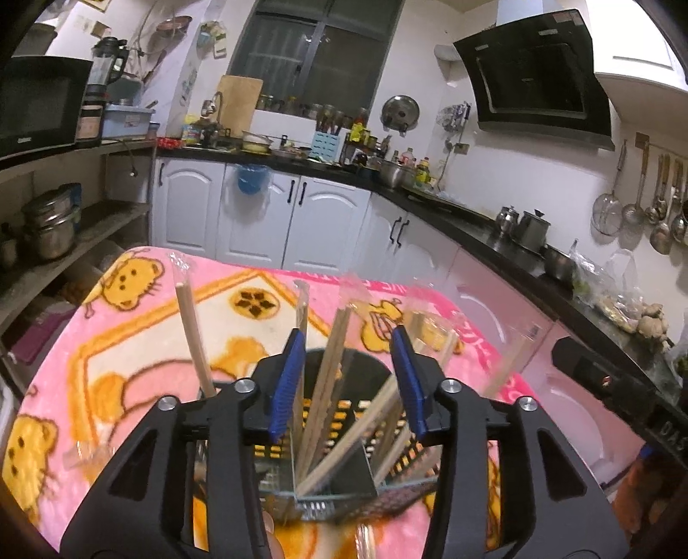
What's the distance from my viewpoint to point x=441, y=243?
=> 83.9 centimetres
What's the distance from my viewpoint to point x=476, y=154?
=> 139.1 centimetres
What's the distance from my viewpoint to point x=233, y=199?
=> 130.2 centimetres
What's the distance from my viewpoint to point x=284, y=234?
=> 146.9 centimetres
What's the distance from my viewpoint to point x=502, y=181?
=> 118.4 centimetres
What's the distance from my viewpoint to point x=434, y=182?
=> 161.2 centimetres
